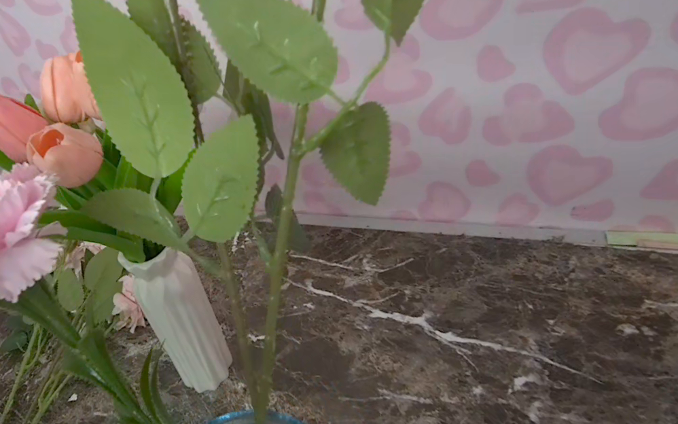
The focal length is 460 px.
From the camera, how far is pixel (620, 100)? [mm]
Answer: 507 mm
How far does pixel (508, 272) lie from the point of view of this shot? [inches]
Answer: 21.6 in
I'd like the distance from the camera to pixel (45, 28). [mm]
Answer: 549 mm
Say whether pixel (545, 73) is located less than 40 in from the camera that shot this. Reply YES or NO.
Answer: YES
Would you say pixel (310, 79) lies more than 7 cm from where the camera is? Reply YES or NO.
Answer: YES
